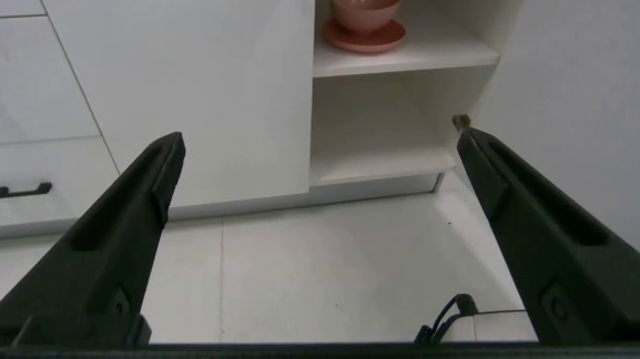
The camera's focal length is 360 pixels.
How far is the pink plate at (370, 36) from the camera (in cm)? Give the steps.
Real span ≈ 15.9 cm
Edge pixels: (324, 36), (404, 37)
Span in the image = √((404 - 324)² + (37 - 36)²) = 80 px
Distance = focal length × real span / span in the image = 360 × 15.9 / 80 = 71.5 cm
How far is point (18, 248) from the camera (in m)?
0.83
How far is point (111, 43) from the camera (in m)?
0.56
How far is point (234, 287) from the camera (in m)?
0.78
